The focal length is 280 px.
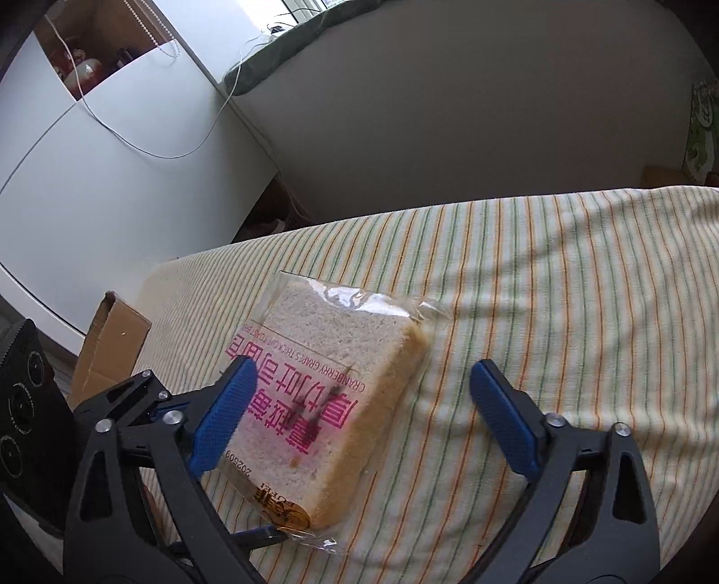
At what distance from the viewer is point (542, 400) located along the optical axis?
0.287ft

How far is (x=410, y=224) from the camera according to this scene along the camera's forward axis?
0.175 m

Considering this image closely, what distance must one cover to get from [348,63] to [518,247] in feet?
1.638

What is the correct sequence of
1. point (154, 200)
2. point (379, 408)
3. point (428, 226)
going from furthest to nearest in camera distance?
1. point (154, 200)
2. point (428, 226)
3. point (379, 408)

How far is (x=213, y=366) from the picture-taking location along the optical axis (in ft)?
0.616

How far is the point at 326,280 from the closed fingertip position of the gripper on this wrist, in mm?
70

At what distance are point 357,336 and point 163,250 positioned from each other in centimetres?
52.7

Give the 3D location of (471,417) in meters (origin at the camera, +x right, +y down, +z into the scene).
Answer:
(0.046, 0.055, 0.099)

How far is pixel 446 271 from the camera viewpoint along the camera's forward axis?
0.144 metres

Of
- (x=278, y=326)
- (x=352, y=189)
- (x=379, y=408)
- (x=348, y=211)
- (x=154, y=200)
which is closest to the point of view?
(x=379, y=408)

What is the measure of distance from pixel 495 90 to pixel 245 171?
599mm

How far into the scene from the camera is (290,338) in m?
0.127

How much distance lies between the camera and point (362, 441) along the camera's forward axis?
0.100 meters

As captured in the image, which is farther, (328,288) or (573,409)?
(328,288)

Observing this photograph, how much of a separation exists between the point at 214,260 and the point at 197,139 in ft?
1.389

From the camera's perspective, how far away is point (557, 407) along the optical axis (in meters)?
0.083

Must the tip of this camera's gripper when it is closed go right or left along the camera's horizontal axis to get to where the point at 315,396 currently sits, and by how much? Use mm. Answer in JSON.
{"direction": "left", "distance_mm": 20}

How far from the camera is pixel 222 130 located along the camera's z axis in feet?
1.777

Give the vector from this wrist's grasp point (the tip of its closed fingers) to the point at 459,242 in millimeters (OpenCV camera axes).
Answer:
(55, -60, 21)

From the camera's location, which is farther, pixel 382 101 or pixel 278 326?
pixel 382 101

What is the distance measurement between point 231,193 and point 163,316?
1.354ft

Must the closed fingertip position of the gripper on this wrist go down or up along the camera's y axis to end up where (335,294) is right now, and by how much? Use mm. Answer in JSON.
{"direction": "up", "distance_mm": 31}

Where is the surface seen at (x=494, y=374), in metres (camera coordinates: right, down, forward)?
(0.050, 0.034, 0.090)

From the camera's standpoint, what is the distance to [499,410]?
80 millimetres

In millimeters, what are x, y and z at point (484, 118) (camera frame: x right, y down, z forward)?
(237, -317, 424)

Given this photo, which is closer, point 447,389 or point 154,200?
point 447,389

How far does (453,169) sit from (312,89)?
0.353 metres
